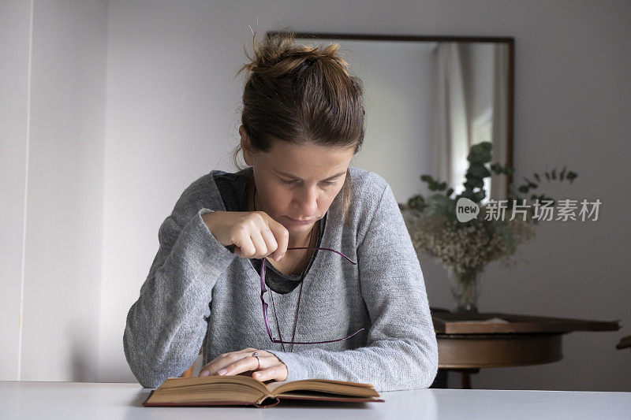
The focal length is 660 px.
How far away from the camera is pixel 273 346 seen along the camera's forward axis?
1.25 m

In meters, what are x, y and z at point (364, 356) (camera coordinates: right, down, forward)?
(0.08, 0.23, 1.03)

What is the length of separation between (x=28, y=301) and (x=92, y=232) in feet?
2.89

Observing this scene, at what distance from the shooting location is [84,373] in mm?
2715

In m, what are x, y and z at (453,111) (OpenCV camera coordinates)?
(0.65, -0.47, 3.11)

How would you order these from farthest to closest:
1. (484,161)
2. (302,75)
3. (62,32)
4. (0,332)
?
(484,161) > (62,32) > (0,332) > (302,75)

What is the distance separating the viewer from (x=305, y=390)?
2.79 feet

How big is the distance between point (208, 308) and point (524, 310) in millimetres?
2201

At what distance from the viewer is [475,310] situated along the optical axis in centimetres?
253

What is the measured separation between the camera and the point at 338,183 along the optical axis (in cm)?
116

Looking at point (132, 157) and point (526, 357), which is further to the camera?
point (132, 157)

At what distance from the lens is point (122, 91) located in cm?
305

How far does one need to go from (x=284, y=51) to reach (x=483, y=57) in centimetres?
210

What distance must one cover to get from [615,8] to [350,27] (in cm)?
127

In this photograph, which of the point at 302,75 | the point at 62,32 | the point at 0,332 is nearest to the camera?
the point at 302,75

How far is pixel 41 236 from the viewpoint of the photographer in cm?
207

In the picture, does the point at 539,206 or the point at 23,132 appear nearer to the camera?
the point at 23,132

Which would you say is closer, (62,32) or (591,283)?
(62,32)

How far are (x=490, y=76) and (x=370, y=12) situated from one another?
649 mm

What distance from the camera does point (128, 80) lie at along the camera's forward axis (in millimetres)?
3055

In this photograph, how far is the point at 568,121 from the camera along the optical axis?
10.2 ft

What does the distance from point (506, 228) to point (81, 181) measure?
5.64 ft

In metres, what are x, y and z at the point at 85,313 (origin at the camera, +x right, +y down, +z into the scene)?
(-0.95, 0.43, 2.73)
